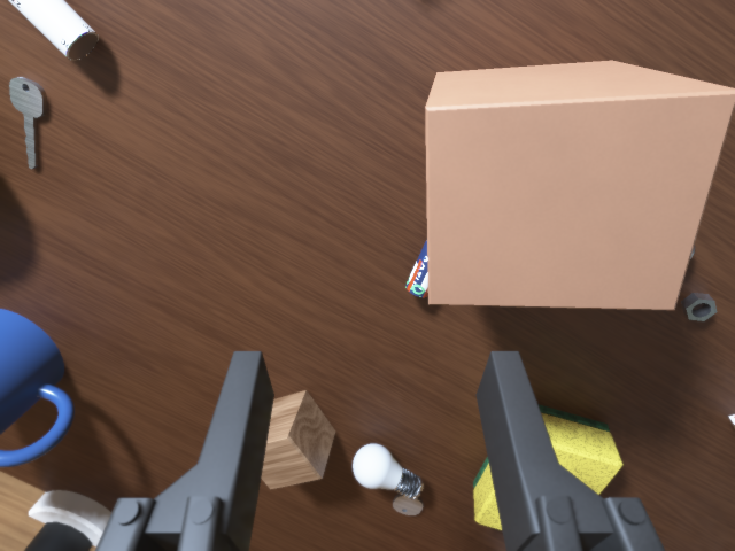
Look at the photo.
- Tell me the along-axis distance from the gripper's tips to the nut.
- roughly 3.2 in
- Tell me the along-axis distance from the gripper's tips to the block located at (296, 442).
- roughly 2.1 in
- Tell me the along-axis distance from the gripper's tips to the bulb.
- roughly 1.9 in
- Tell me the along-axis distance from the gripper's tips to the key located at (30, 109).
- roughly 6.4 in
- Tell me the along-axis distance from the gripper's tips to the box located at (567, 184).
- roughly 1.3 in
